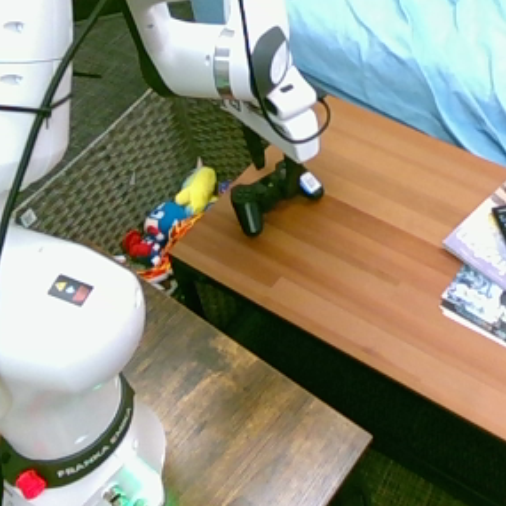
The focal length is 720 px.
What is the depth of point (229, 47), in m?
0.910
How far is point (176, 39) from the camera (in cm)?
91.5
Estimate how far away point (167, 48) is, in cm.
89.7
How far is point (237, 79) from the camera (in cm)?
91.4
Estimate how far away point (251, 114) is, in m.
1.120
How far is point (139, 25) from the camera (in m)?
0.839
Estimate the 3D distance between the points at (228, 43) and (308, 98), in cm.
16.2
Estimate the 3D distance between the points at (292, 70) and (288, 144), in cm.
11.0
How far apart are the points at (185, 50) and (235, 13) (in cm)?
8.2
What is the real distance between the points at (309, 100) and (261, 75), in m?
0.133
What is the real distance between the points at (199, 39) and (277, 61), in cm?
10.2
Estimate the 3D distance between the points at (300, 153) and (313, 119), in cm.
5.3
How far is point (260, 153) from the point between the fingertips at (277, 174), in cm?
4.7
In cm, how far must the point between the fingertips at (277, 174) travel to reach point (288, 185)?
5.0
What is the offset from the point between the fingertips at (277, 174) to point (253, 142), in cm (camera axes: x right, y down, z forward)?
-3.9, -5.2, -1.3
